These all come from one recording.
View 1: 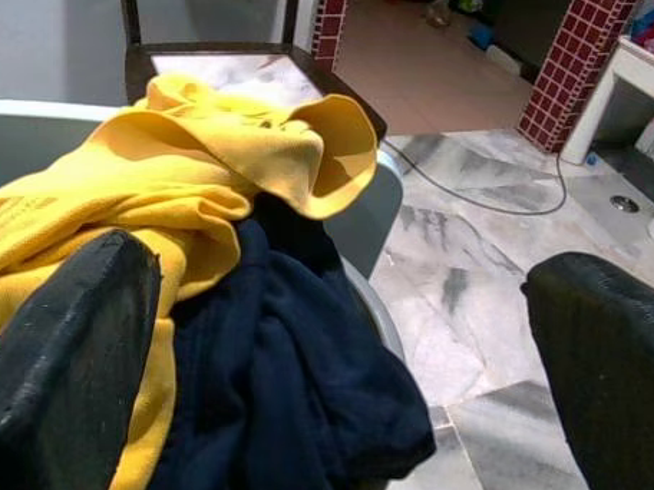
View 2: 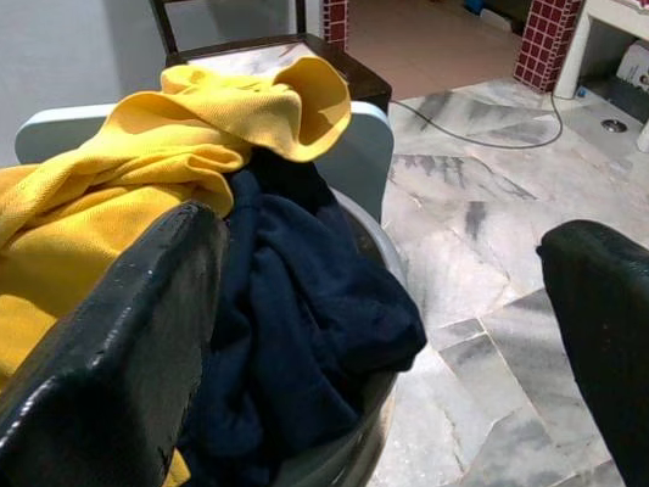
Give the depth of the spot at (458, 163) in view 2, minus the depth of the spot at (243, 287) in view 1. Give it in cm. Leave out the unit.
113.8
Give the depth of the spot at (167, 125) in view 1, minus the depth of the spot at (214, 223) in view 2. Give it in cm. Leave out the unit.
19.9
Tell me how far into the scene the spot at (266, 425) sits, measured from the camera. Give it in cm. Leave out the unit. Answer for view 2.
25.3
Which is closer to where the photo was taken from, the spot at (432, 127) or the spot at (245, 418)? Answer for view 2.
spot at (245, 418)
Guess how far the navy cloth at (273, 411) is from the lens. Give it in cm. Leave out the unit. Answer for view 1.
24.8
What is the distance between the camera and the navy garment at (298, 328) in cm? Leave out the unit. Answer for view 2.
25.1
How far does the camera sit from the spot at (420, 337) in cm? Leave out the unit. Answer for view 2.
28.1
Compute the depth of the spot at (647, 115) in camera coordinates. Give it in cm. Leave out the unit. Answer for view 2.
150.1
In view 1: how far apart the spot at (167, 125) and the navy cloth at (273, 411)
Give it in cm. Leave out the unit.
15.4
